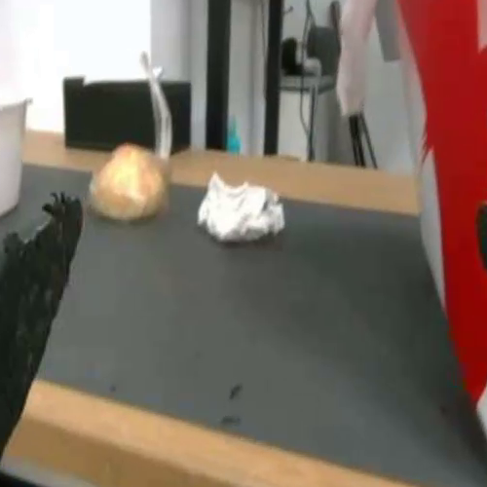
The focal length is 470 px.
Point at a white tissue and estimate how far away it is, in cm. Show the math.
Position in the image: (245, 212)
Edge pixels: (202, 202), (283, 226)
Apparent size = √((283 - 202)² + (226 - 202)²) = 84 px
True size ≈ 8.7 cm
Depth = focal length · true size / apparent size = 470 · 8.7 / 84 = 48.7 cm
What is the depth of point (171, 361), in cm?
29.8
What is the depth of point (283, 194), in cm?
63.8
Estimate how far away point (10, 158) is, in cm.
50.1
